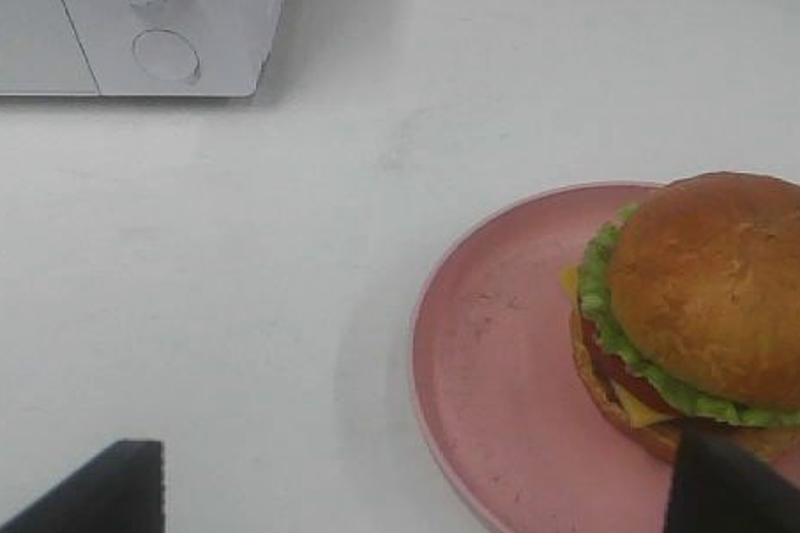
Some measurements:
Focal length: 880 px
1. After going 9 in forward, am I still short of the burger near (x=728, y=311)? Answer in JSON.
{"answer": false}
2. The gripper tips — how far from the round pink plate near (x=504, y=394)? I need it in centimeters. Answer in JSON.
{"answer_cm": 27.5}
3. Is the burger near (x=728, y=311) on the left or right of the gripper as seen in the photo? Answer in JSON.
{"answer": "right"}
